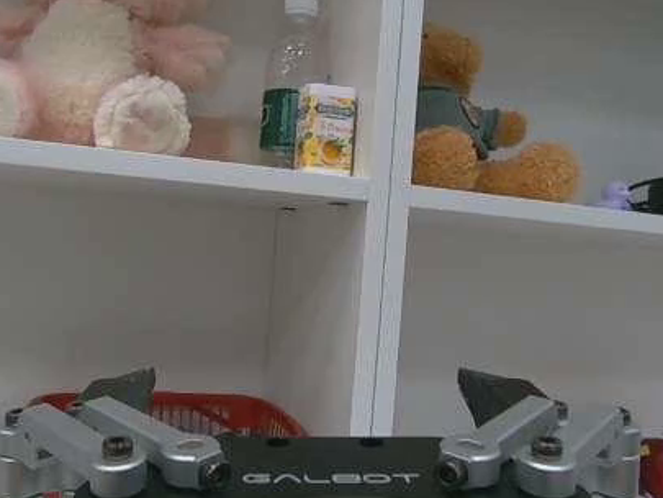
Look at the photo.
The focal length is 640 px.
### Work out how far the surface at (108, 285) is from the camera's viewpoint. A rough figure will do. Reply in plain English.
The camera is 67 cm from the surface at (108, 285).

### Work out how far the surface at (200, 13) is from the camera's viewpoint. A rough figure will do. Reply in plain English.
The camera is 63 cm from the surface at (200, 13).

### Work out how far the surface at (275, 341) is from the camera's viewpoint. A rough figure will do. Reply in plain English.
The camera is 71 cm from the surface at (275, 341).

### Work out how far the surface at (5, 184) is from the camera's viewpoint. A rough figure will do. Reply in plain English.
The camera is 60 cm from the surface at (5, 184).

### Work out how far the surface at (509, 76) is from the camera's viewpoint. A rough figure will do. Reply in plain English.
The camera is 86 cm from the surface at (509, 76).

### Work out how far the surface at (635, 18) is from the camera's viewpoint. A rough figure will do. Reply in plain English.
The camera is 94 cm from the surface at (635, 18).

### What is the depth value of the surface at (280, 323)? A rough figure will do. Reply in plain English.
70 cm or so.

